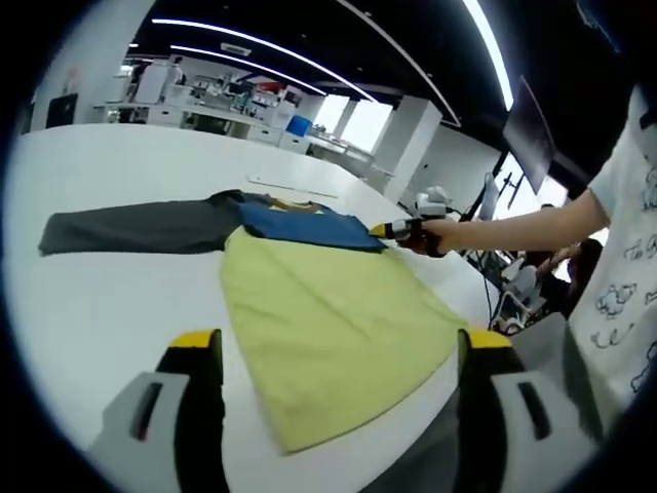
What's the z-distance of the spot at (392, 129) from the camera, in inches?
169.5 in
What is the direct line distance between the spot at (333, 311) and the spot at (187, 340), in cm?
19.5 cm
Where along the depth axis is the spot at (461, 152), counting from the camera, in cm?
437.4 cm
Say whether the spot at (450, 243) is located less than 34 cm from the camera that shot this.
No
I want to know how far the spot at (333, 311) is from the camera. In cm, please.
25.8 cm
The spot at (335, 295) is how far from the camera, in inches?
11.2 in
